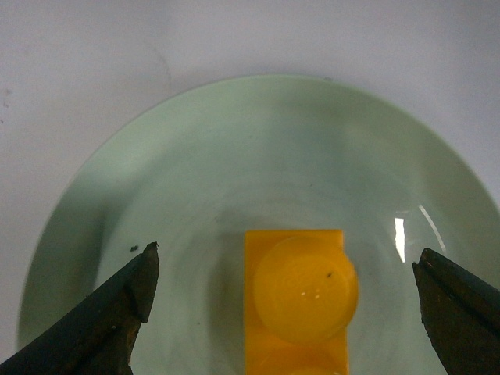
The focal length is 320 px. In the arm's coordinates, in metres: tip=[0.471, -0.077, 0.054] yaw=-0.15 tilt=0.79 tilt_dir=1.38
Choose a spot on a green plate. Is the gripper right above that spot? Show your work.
Green plate: at (235, 133)
Spot straight below the gripper: (284, 266)
Gap right in the image ~ -0.015 m
Gap up in the image ~ 0.055 m
Image right, in the arm's axes = (cos(yaw), sin(yaw)) = (cos(-0.15), sin(-0.15)) = (0.989, -0.149)
Image up, in the arm's axes = (-sin(yaw), cos(yaw)) = (0.149, 0.989)
Move = gap right * image right + gap up * image up = -0.015 * (0.989, -0.149) + 0.055 * (0.149, 0.989) = (-0.007, 0.057) m
New position = tip + move = (0.471, -0.077) + (-0.007, 0.057) = (0.464, -0.020) m
Length of the move = sqrt((-0.007)**2 + 0.057**2) = 0.057 m
Lined up (within 0.02 m)? 0.057 >= 0.02, so no
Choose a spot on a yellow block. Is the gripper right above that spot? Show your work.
Yellow block: at (301, 297)
Spot straight below the gripper: (284, 266)
Gap right in the image ~ 0.001 m
Gap up in the image ~ -0.009 m
Image right, in the arm's axes = (cos(yaw), sin(yaw)) = (cos(-0.15), sin(-0.15)) = (0.989, -0.149)
Image up, in the arm's axes = (-sin(yaw), cos(yaw)) = (0.149, 0.989)
Move = gap right * image right + gap up * image up = 0.001 * (0.989, -0.149) + (-0.009) * (0.149, 0.989) = (0.000, -0.009) m
New position = tip + move = (0.471, -0.077) + (0.000, -0.009) = (0.471, -0.086) m
Length of the move = sqrt(0.000**2 + (-0.009)**2) = 0.009 m
Lined up (within 0.02 m)? 0.009 < 0.02, so yes
